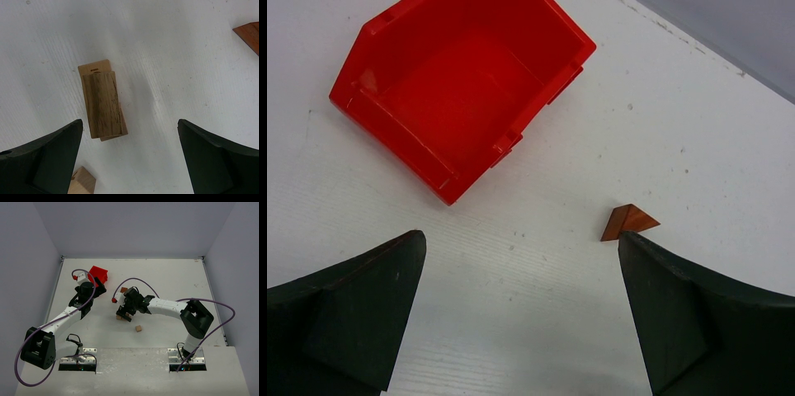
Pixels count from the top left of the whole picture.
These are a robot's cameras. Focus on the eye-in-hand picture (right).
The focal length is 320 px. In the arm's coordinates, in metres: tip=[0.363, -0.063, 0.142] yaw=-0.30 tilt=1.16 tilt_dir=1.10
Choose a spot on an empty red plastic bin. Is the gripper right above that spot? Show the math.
Empty red plastic bin: pixel (465, 91)
Where the gripper would land: (463, 272)
Error right in the picture ≈ -0.011 m
Error up in the picture ≈ 0.166 m
Picture right, in the arm's axes = (cos(yaw), sin(yaw)) = (cos(-0.30), sin(-0.30)) = (0.955, -0.296)
Picture up, in the arm's axes = (-sin(yaw), cos(yaw)) = (0.296, 0.955)
Move = error right * picture right + error up * picture up = -0.011 * (0.955, -0.296) + 0.166 * (0.296, 0.955) = (0.039, 0.162) m
Goal = tip + move = (0.363, -0.063) + (0.039, 0.162) = (0.402, 0.099) m
Distance to move = sqrt(0.039^2 + 0.162^2) = 0.167 m
Lined up (within 0.02 m)? 0.167 >= 0.02, so no
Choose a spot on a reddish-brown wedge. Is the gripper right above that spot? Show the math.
Reddish-brown wedge: pixel (629, 222)
Where the gripper would land: (463, 272)
Error right in the picture ≈ 0.153 m
Error up in the picture ≈ 0.049 m
Picture right, in the arm's axes = (cos(yaw), sin(yaw)) = (cos(-0.30), sin(-0.30)) = (0.955, -0.296)
Picture up, in the arm's axes = (-sin(yaw), cos(yaw)) = (0.296, 0.955)
Move = error right * picture right + error up * picture up = 0.153 * (0.955, -0.296) + 0.049 * (0.296, 0.955) = (0.161, 0.002) m
Goal = tip + move = (0.363, -0.063) + (0.161, 0.002) = (0.524, -0.061) m
Distance to move = sqrt(0.161^2 + 0.002^2) = 0.161 m
Lined up (within 0.02 m)? 0.161 >= 0.02, so no
